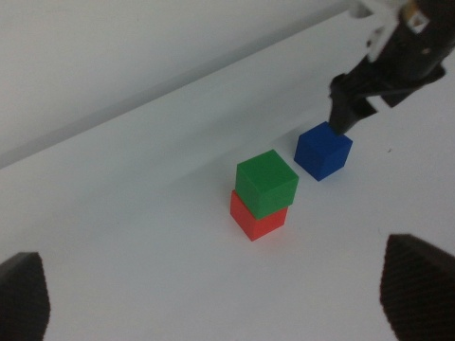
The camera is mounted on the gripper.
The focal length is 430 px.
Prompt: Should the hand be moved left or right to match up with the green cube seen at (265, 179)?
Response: right

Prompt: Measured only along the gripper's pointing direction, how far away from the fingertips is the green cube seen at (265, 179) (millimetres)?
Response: 321 millimetres

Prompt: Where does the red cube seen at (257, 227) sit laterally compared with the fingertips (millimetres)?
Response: right by 69 millimetres

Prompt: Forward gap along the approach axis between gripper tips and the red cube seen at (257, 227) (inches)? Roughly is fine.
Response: 13 inches

